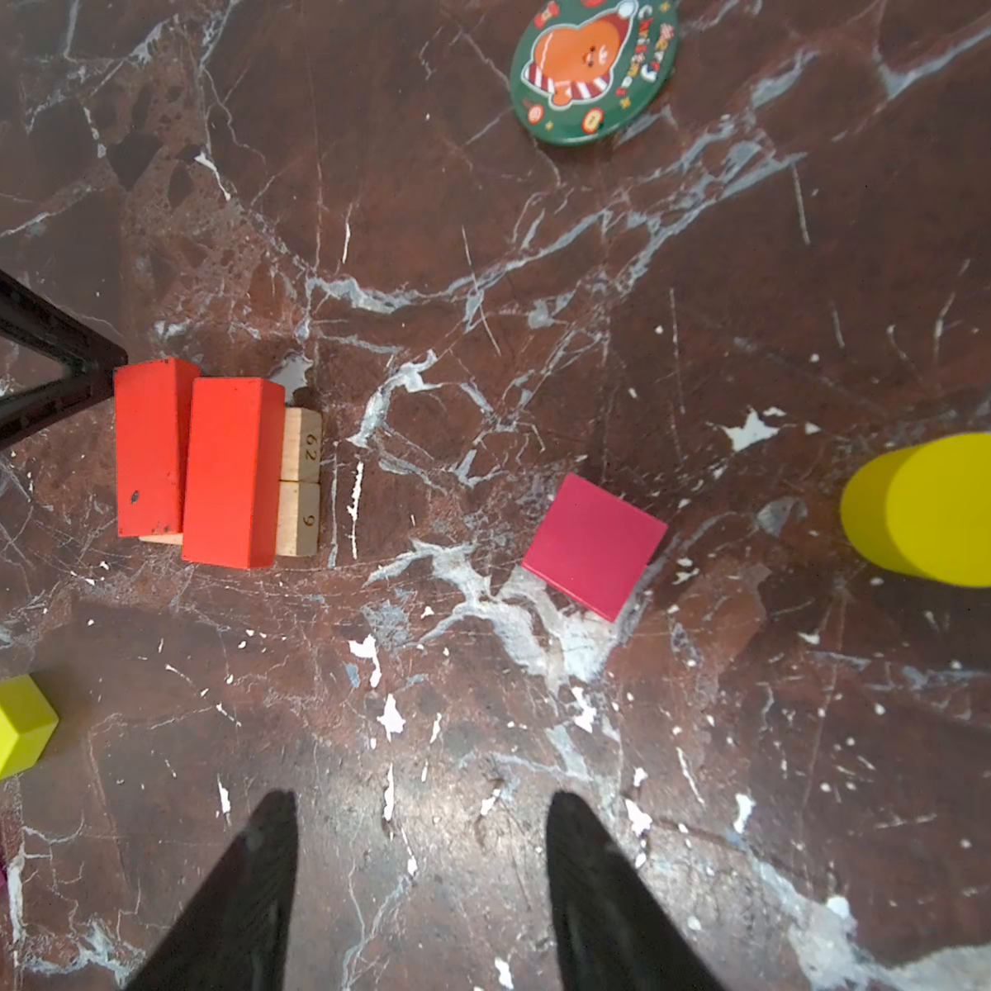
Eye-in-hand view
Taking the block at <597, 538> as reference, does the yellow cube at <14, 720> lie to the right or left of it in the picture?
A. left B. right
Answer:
A. left
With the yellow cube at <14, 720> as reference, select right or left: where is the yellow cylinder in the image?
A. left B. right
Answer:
B. right
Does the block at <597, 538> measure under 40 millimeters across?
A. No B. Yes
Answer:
B. Yes
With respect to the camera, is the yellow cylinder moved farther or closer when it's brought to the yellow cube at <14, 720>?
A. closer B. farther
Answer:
B. farther
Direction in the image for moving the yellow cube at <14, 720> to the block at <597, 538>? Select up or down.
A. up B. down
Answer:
A. up
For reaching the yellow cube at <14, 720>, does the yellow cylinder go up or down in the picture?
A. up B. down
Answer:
B. down
